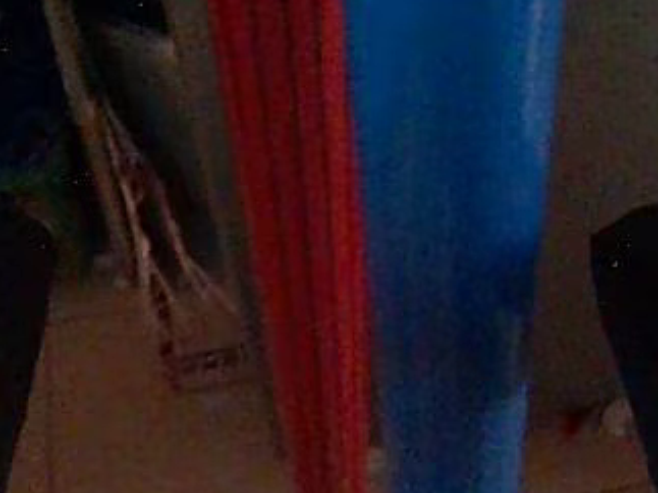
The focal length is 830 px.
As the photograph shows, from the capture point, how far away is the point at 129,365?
0.858m

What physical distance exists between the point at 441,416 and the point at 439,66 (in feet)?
0.159

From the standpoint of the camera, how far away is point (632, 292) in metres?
0.094

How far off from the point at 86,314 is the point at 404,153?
2.816ft

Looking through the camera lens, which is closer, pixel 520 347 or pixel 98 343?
pixel 520 347

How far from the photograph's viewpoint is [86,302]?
899mm

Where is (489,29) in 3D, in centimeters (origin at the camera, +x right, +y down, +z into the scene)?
(1.5, -2.0, 7.5)

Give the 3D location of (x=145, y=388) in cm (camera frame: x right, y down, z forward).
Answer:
(-18.9, 14.6, 84.3)

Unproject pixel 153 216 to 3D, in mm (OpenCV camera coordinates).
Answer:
(-158, -27, 734)

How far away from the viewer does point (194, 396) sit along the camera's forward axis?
836mm

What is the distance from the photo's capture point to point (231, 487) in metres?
0.785

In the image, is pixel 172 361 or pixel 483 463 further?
pixel 172 361

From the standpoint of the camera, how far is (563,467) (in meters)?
0.779

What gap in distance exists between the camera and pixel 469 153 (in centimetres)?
8.2

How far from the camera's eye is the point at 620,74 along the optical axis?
1.289 ft

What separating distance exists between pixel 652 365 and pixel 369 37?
0.153ft

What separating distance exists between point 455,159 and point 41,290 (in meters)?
0.049

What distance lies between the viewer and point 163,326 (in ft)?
2.731

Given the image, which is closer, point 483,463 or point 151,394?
point 483,463

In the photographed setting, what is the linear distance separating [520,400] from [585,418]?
742 millimetres

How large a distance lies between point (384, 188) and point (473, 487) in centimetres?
5.1
